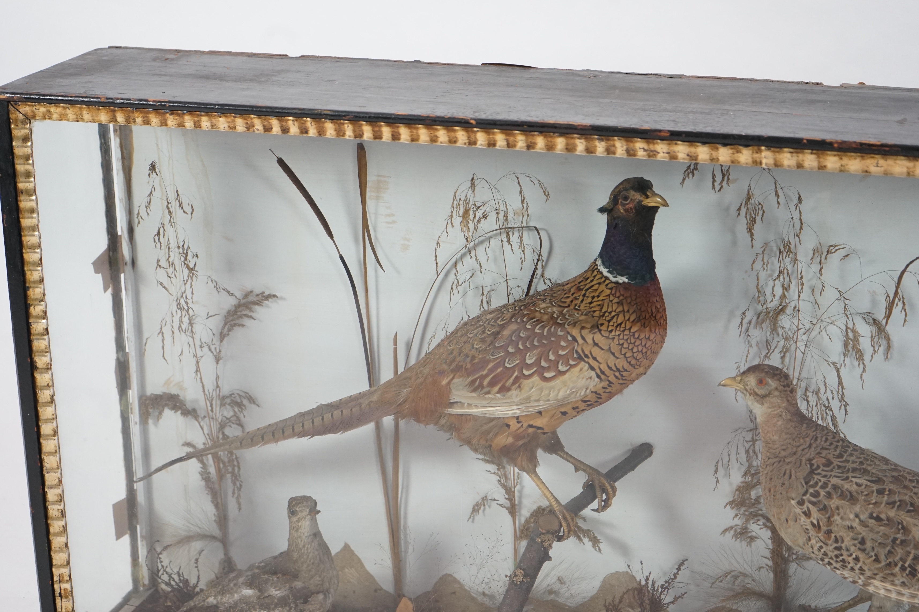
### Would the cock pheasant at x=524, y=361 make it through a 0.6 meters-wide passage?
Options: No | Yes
Yes

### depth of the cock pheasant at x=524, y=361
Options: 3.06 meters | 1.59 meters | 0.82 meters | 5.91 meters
1.59 meters

